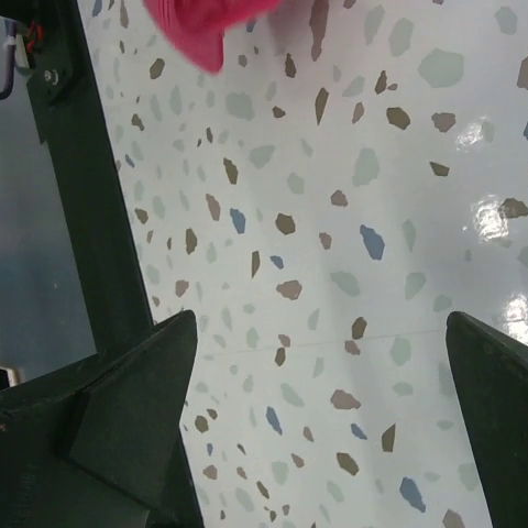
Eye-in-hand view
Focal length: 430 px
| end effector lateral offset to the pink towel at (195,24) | 5 centimetres left |
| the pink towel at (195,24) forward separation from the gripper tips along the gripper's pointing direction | 11 centimetres |
